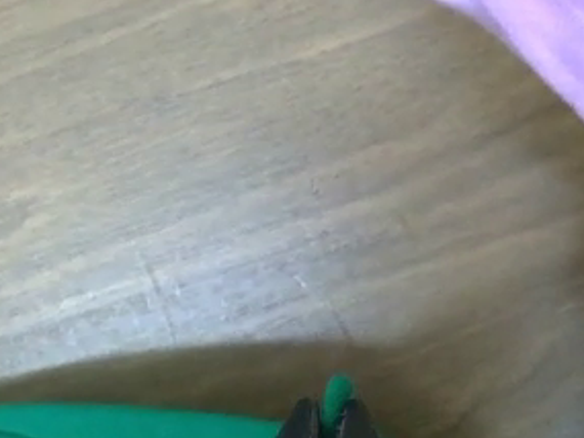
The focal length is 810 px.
Input: How far away does the point at (x=332, y=230) sit from the point where this was shot? Roughly is fine.
Output: 20 centimetres
Input: camera to the point at (x=97, y=369) distance pls
Roughly is fine.
Output: 21 centimetres
Input: What's the distance from my viewpoint to the point at (x=361, y=160)? Roughly is fine.
Output: 19 centimetres
Input: Need depth of the point at (x=189, y=84) from the camera. Roughly is fine.
Output: 20 centimetres
